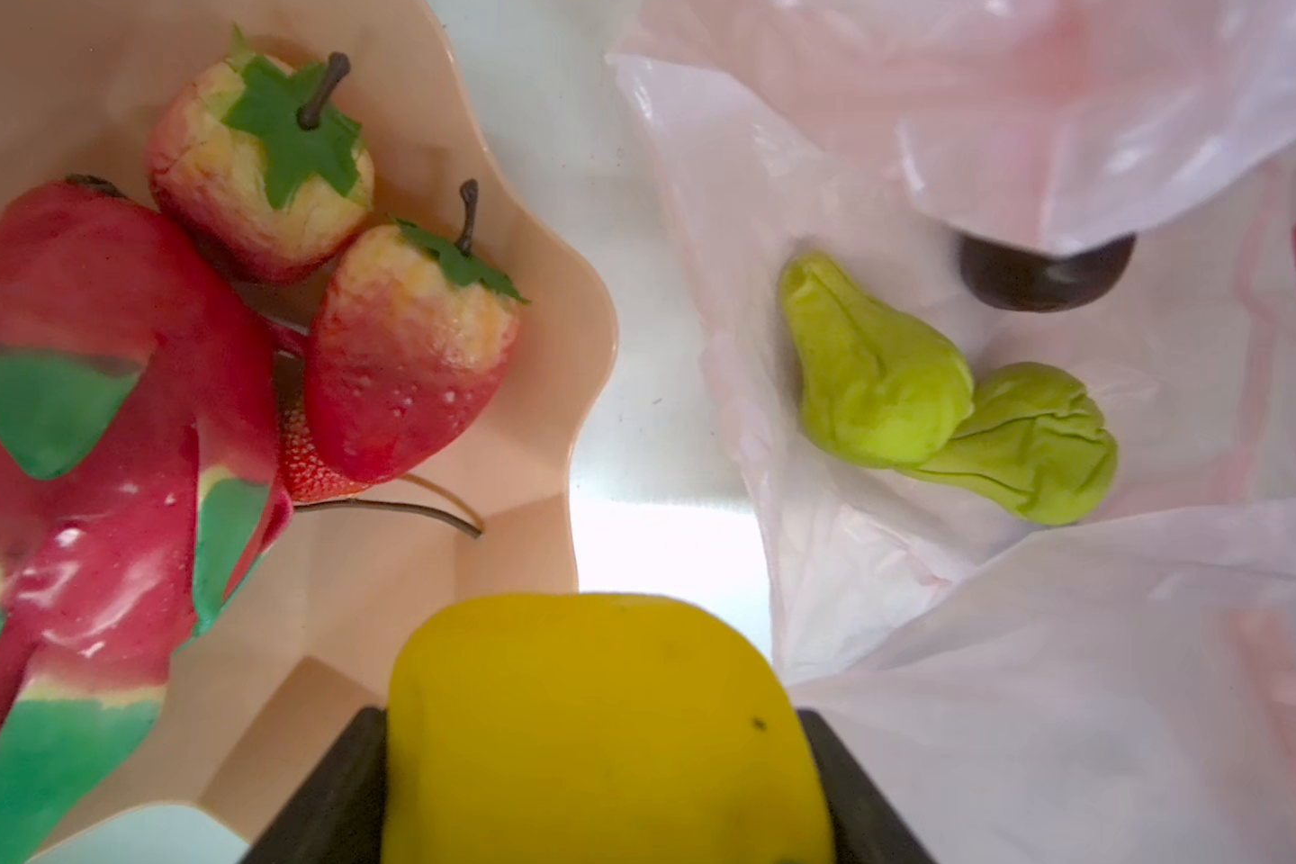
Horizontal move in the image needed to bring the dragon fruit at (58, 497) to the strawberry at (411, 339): right.
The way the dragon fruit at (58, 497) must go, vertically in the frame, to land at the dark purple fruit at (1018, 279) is up.
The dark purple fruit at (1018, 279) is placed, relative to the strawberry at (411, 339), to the right in this shot.
